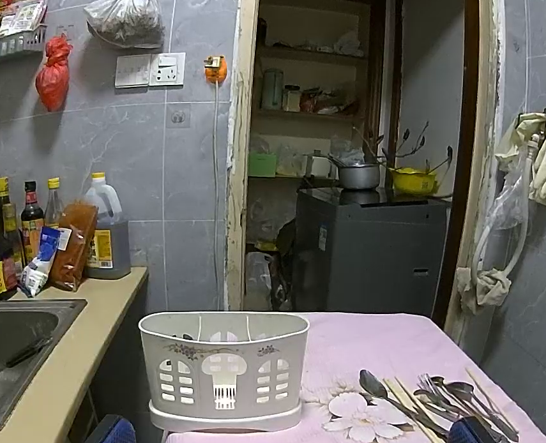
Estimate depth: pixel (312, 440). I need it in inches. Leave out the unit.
15.5

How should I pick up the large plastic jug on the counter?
By its handle, keeping it upright

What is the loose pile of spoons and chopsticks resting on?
The table with the floral cloth

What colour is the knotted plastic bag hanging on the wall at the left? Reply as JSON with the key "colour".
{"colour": "red"}

